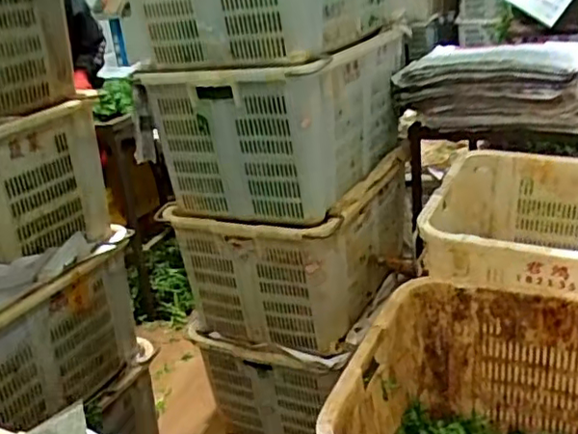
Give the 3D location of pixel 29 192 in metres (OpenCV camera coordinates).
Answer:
(-0.525, -0.050, 1.252)

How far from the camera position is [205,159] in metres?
1.435

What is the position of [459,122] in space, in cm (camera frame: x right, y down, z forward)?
(45.8, -25.3, 166.8)

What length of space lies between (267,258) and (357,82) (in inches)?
19.46

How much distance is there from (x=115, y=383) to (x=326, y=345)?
21.10 inches

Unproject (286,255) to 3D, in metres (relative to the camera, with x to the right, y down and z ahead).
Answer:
(-0.006, 0.089, 1.447)

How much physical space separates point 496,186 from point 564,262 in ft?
1.602

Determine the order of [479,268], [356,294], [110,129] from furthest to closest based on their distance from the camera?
[110,129] → [356,294] → [479,268]

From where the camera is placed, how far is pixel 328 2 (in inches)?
54.93

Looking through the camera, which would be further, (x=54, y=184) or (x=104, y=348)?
(x=104, y=348)

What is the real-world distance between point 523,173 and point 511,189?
50mm

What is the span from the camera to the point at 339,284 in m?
1.569

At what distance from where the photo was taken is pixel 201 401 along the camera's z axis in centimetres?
209.9

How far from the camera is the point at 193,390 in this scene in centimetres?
212.3

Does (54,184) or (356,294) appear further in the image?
(356,294)

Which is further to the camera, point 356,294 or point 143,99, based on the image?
point 356,294

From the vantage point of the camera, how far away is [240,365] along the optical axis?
5.384ft

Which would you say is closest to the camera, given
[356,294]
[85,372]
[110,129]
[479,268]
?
[479,268]

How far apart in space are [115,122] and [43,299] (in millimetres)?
1147

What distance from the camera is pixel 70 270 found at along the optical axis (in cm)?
134.9

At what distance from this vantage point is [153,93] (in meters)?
1.439

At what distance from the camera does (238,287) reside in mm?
1546

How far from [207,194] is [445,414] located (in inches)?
28.26
